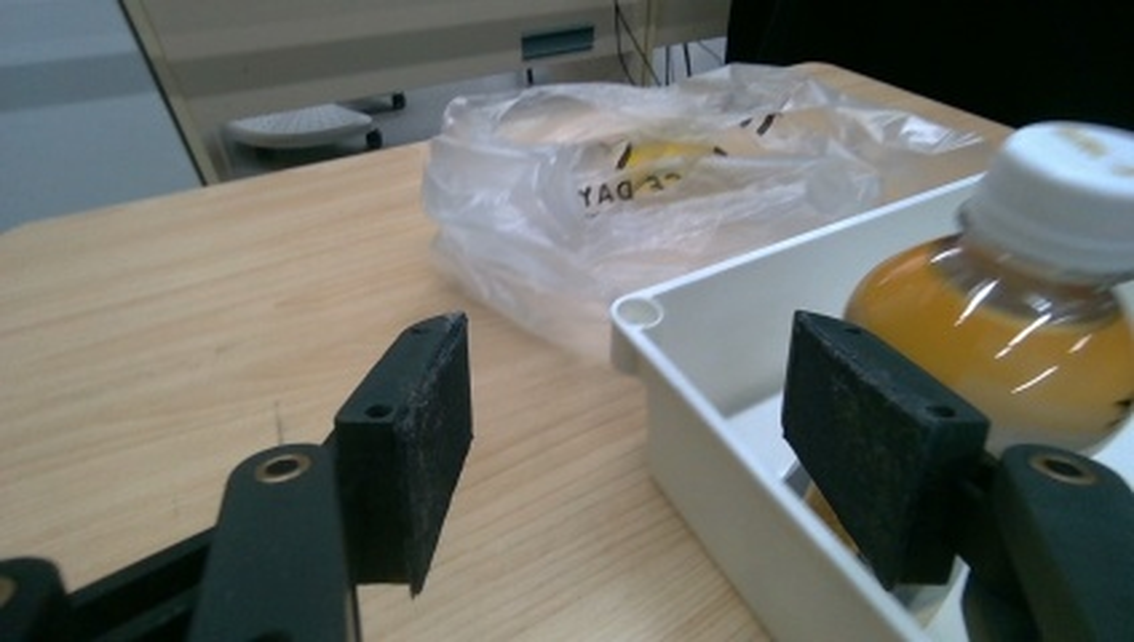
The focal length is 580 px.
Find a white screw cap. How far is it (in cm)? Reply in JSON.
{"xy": [1065, 183], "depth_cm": 10.0}
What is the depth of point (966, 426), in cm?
6.7
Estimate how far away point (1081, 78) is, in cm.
109.9
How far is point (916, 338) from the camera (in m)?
0.123
